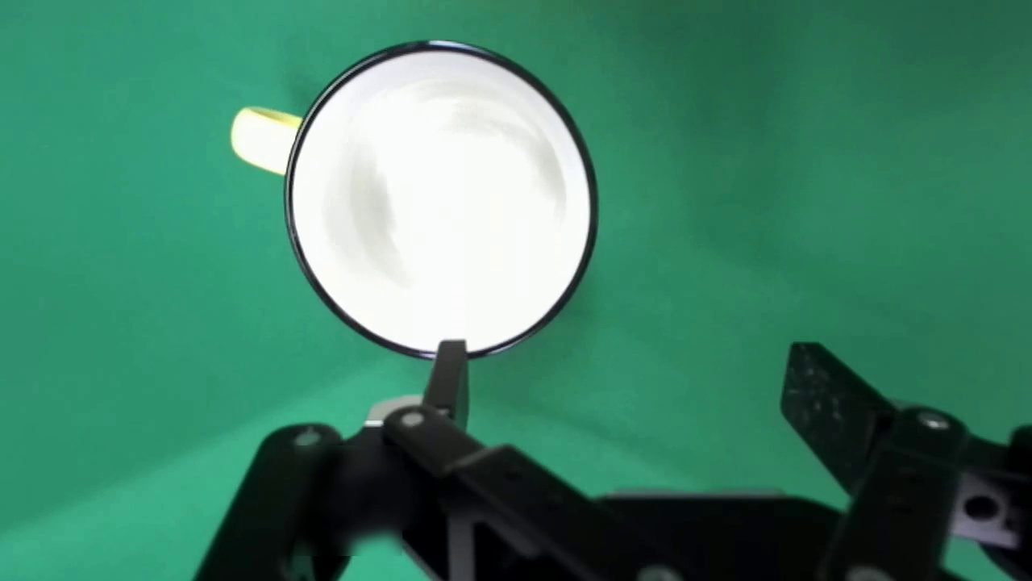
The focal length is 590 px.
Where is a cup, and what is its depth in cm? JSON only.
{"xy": [431, 162], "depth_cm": 20.9}
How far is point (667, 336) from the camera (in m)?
0.282
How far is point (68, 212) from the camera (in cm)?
26.9
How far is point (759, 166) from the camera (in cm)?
26.1
